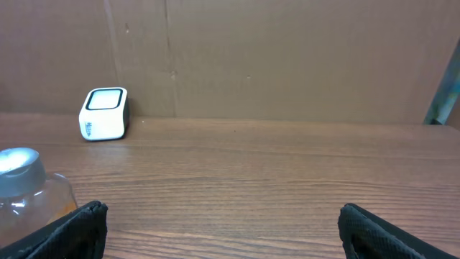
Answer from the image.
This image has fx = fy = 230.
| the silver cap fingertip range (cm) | 16.2 |
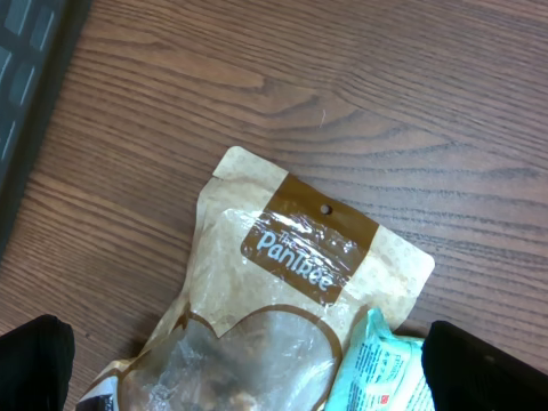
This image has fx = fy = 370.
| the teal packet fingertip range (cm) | 15.7 |
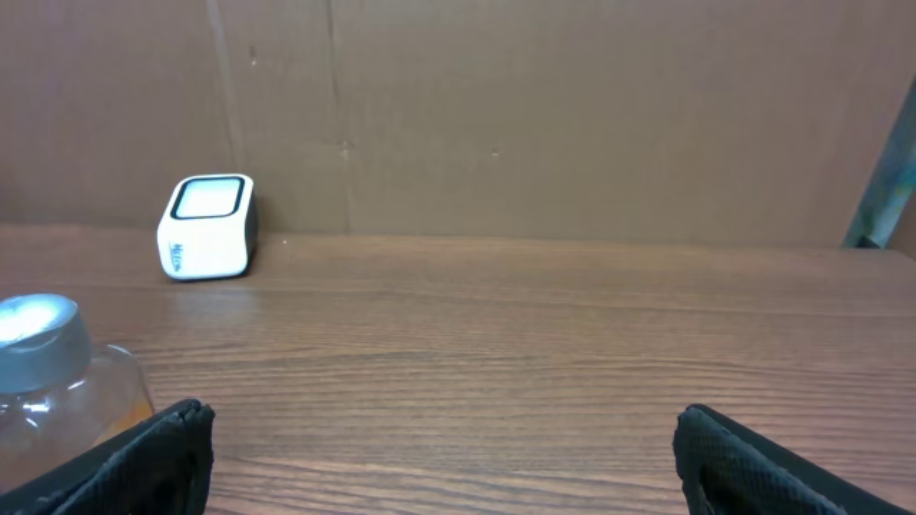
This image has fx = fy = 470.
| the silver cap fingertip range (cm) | 16.2 |
